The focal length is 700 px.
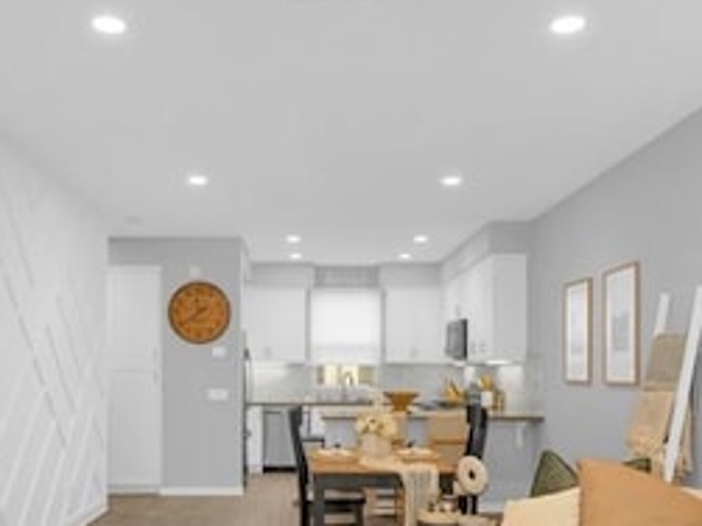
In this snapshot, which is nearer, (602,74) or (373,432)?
(602,74)

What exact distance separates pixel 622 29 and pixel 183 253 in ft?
16.4

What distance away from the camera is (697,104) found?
401 centimetres

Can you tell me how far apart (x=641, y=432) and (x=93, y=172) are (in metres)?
3.93

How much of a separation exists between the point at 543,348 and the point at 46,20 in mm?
4798

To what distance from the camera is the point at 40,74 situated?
11.2ft

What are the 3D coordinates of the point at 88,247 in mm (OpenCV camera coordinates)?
(-2223, -85, 5836)

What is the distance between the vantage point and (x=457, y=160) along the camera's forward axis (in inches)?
192

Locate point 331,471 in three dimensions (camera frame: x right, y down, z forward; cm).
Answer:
(-13, 126, 402)

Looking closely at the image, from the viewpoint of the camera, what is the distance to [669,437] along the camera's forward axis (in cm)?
373

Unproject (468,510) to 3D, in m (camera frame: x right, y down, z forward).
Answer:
(0.78, 1.68, 4.53)

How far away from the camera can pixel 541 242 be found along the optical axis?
6.56 metres

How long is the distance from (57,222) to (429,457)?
3179 millimetres

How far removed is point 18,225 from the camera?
4.47m

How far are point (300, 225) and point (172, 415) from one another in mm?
2311

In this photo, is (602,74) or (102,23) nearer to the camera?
(102,23)

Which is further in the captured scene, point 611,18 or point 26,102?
point 26,102

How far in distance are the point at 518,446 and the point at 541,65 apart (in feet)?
13.6

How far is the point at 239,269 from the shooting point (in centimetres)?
714

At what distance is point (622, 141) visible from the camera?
4.58m

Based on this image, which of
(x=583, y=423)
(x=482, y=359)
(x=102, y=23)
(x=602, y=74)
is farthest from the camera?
(x=482, y=359)

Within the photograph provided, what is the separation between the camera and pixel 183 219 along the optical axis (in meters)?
6.41

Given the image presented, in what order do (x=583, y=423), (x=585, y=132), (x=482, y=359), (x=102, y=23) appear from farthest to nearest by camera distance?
(x=482, y=359) → (x=583, y=423) → (x=585, y=132) → (x=102, y=23)
